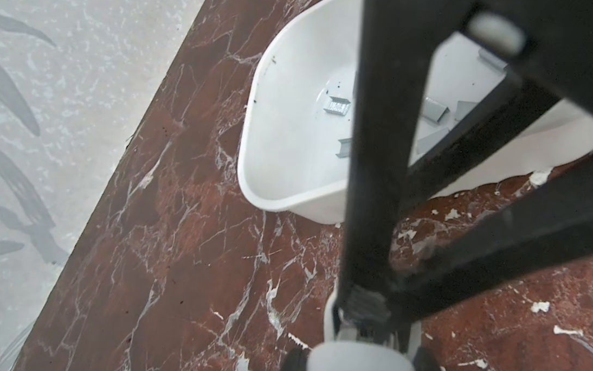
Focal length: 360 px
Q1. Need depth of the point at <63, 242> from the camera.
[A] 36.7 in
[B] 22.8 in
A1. B

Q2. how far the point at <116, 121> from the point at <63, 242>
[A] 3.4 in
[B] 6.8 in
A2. B

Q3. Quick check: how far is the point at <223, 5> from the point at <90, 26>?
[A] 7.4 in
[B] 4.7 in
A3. A

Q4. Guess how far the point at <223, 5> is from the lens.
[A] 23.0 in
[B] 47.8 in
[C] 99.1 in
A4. A

